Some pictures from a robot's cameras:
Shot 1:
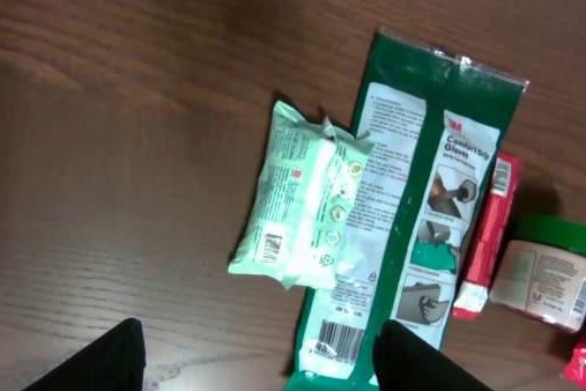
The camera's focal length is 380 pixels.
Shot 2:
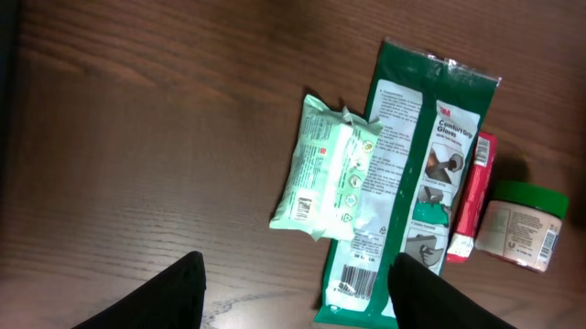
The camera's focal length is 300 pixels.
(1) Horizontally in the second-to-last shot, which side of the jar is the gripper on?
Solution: Left.
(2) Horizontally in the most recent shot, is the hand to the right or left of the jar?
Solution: Left.
